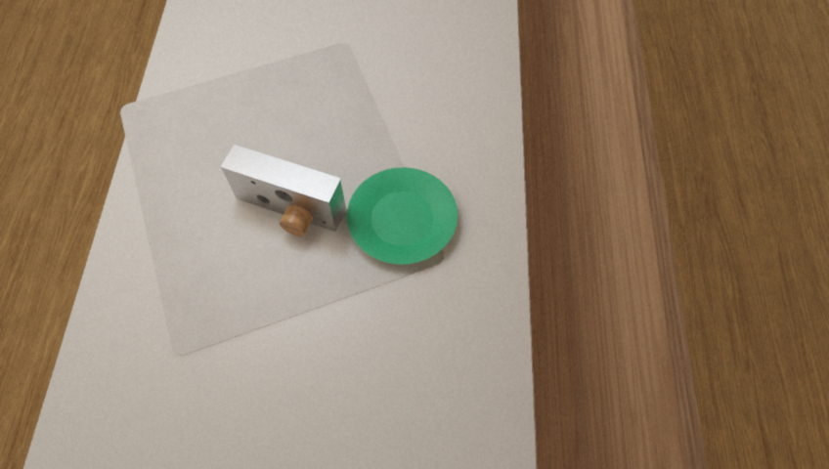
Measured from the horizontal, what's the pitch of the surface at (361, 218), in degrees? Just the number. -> 21
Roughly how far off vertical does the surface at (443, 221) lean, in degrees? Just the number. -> 69
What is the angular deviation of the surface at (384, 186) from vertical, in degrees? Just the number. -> 68
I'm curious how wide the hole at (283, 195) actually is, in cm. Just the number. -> 3.1
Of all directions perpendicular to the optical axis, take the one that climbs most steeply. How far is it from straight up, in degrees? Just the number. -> 63
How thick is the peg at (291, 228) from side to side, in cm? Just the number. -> 4.5
